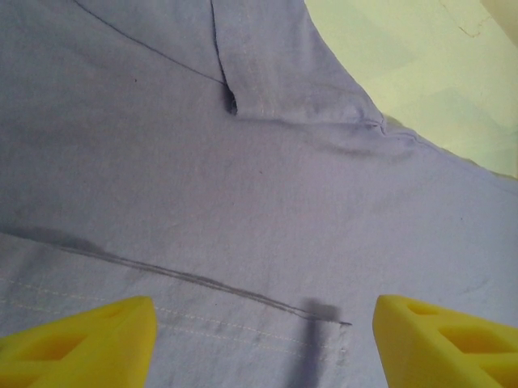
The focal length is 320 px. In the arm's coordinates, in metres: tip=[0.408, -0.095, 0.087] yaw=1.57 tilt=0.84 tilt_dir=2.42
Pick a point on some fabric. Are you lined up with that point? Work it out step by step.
Fabric: at (259, 178)
Spot straight below the gripper: (179, 286)
Offset right in the image ~ 0.044 m
Offset up in the image ~ 0.055 m
Image right, in the arm's axes = (cos(yaw), sin(yaw)) = (cos(1.57), sin(1.57)) = (0.001, 1.000)
Image up, in the arm's axes = (-sin(yaw), cos(yaw)) = (-1.000, 0.001)
Move = offset right * image right + offset up * image up = 0.044 * (0.001, 1.000) + 0.055 * (-1.000, 0.001) = (-0.055, 0.044) m
Target = tip + move = (0.408, -0.095) + (-0.055, 0.044) = (0.353, -0.051) m
Distance to move = sqrt((-0.055)**2 + 0.044**2) = 0.070 m
Lined up (within 0.02 m)? 0.070 >= 0.02, so no
